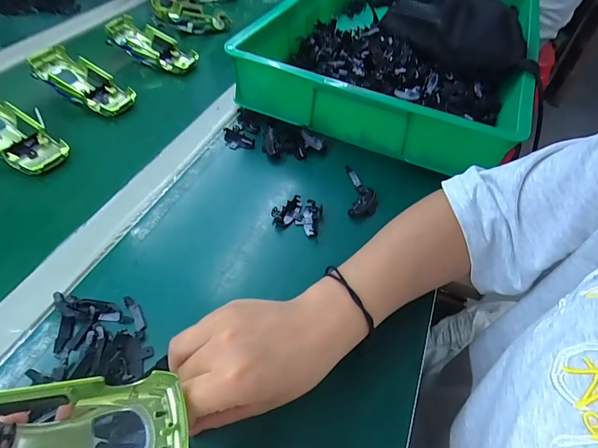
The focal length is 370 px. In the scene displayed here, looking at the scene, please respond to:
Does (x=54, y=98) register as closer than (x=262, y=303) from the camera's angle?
No

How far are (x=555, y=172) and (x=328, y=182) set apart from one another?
8.81 inches

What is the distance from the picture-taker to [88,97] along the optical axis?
50.1 centimetres

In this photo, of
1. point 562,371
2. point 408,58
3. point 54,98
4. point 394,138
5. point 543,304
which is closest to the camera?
point 562,371

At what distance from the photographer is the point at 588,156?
0.797 ft

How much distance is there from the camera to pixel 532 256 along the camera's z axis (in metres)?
0.273

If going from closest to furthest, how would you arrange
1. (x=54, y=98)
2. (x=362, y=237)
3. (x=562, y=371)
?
(x=562, y=371)
(x=362, y=237)
(x=54, y=98)

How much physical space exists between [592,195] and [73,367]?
1.270 ft

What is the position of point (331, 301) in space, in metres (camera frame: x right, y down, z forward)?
(0.024, 0.055, 0.256)

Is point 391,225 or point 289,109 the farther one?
point 289,109

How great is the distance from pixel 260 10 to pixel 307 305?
83.6 centimetres

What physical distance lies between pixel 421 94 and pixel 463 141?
15.2 centimetres

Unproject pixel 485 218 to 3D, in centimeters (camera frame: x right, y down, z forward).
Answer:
(15.6, -0.4, 29.8)

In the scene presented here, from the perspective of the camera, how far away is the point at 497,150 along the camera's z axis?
38.7 centimetres

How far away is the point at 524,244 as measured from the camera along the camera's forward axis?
277 mm

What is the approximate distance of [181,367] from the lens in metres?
0.235

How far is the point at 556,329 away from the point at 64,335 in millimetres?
354

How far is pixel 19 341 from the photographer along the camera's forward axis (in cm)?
29.2

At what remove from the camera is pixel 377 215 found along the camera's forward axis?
399 millimetres

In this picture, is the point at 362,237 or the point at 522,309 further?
the point at 362,237

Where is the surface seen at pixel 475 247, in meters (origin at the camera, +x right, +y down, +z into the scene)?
(0.150, 0.020, 0.303)

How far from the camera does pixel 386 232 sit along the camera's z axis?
0.318m

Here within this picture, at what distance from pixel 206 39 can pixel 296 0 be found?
181 mm
